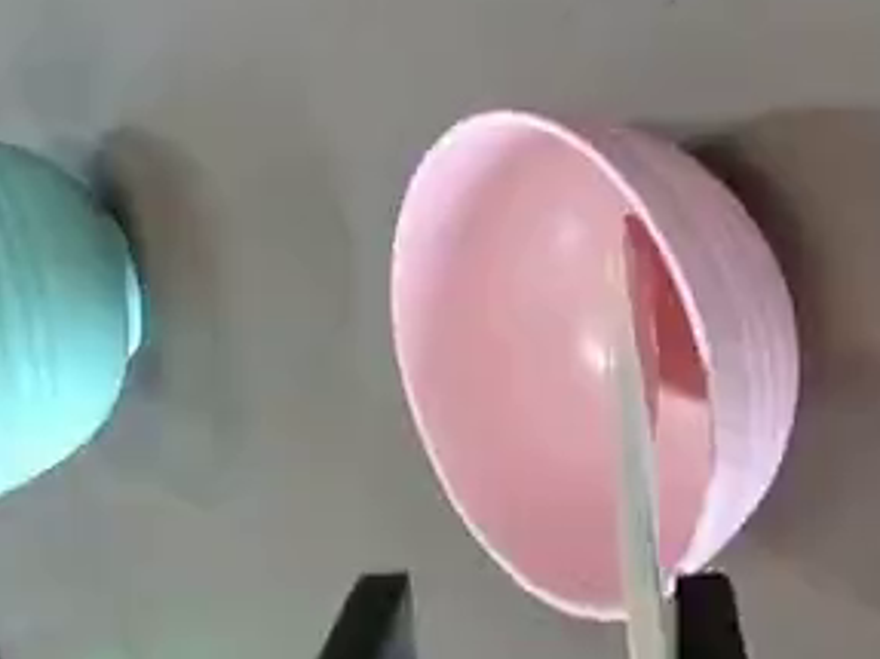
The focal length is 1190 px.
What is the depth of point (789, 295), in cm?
28.9
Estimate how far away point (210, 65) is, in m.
0.523
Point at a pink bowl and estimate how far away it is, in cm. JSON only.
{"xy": [519, 200], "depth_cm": 31.3}
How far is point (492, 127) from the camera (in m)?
0.277
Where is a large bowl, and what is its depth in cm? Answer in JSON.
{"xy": [7, 283], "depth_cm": 55.1}
